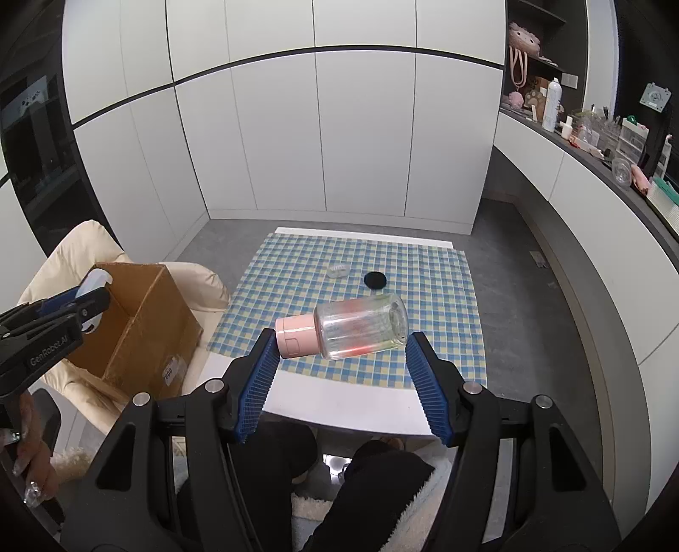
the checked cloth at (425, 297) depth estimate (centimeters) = 58.7
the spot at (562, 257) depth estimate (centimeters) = 115.0
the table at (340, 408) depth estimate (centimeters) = 41.5
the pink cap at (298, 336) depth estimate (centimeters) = 10.8
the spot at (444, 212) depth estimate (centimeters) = 142.2
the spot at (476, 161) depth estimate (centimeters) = 116.4
